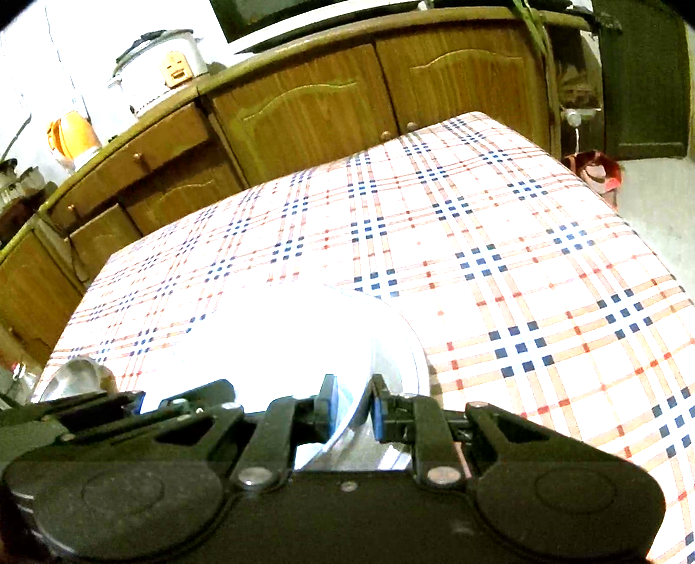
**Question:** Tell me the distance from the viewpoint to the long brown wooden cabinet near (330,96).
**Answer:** ~55.9 cm

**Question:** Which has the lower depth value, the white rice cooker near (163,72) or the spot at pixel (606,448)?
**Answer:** the spot at pixel (606,448)

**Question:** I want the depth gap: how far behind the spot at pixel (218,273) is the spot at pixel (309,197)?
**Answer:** ~5.9 cm

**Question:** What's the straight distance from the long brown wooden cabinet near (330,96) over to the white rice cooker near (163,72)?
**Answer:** ~50.2 cm

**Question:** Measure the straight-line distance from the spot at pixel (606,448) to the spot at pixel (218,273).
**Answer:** ~43.3 cm

